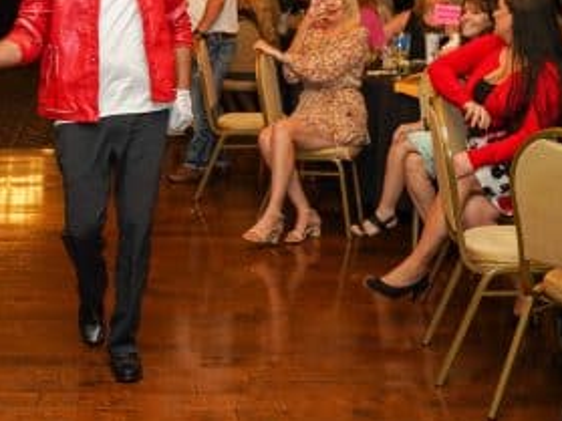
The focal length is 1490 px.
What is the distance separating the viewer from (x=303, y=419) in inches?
172

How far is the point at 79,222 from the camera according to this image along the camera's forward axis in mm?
4701

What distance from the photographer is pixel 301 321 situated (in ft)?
18.0

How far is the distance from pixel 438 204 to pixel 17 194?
127 inches

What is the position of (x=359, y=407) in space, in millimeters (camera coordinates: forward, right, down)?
(4501, 230, 584)

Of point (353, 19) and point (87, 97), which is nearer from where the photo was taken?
point (87, 97)

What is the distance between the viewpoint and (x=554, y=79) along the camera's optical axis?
204 inches

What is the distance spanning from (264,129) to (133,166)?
244 centimetres

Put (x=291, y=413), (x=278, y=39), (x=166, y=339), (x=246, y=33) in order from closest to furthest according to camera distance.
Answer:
(x=291, y=413)
(x=166, y=339)
(x=246, y=33)
(x=278, y=39)

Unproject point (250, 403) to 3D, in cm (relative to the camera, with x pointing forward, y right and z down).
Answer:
(451, -9, 58)

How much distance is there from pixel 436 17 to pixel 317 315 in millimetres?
2606

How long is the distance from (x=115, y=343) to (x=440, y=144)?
1.20 m

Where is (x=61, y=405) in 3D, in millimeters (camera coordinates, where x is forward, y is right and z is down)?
(4434, -653, 582)

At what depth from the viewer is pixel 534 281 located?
15.5 feet

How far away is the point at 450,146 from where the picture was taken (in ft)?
16.5

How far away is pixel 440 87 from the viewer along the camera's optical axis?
5533mm

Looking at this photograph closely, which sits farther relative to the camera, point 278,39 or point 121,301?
point 278,39

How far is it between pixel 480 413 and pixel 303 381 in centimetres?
58

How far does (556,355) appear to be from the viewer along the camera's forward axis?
514cm

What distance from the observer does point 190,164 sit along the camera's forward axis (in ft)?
29.1

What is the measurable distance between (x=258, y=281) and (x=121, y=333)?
4.82 ft

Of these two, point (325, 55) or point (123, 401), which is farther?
point (325, 55)

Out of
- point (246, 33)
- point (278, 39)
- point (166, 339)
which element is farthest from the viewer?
point (278, 39)
